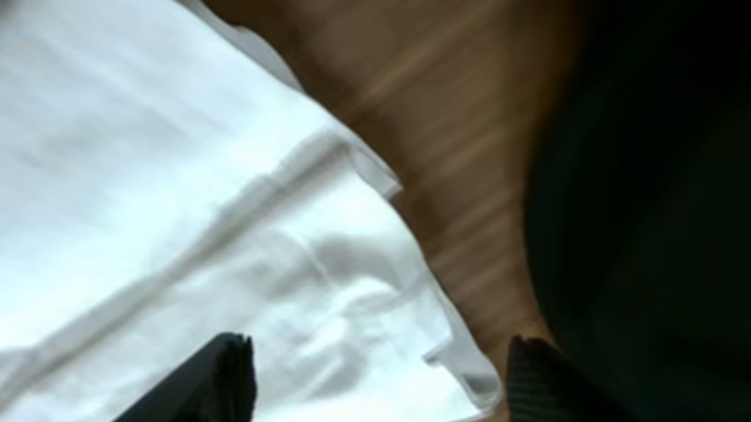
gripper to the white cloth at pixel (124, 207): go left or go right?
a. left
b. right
a
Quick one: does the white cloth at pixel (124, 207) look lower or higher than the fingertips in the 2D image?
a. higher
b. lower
a
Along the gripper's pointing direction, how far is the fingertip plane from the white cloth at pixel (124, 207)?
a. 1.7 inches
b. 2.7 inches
b
